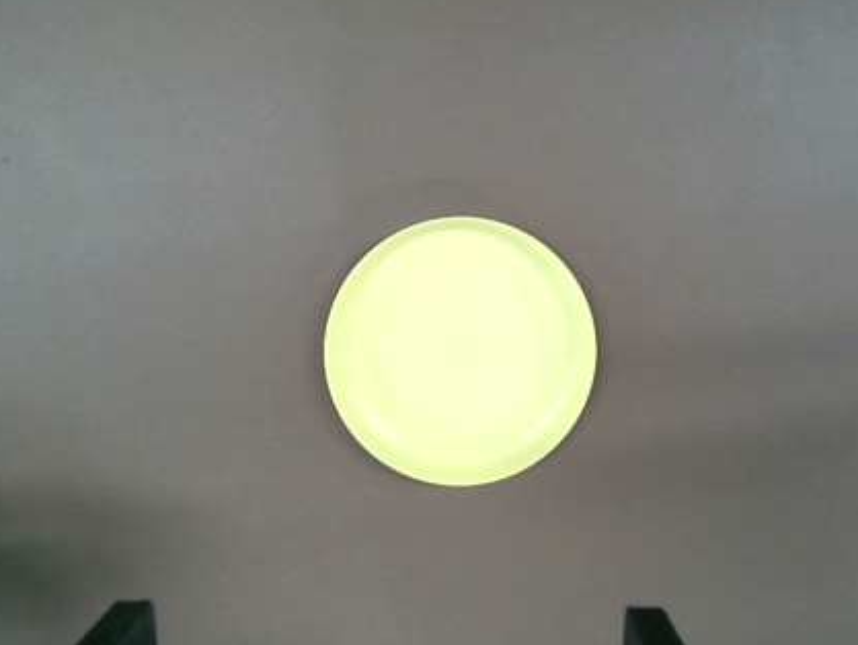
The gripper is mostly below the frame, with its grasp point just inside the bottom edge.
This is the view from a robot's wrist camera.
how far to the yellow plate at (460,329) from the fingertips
About 15.3 in straight-line.
